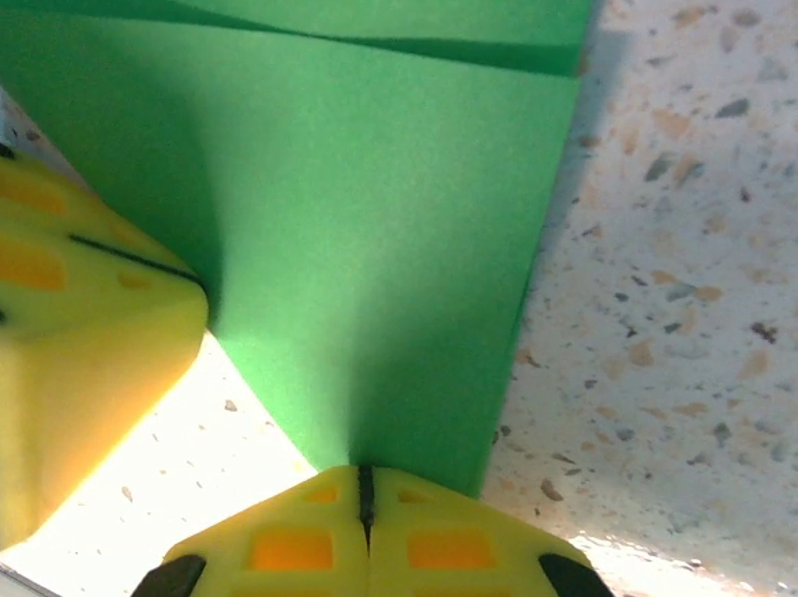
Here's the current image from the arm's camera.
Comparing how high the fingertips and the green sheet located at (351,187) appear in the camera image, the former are lower.
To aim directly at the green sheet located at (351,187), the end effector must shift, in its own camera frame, up.
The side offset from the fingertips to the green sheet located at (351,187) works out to 3 millimeters to the left.
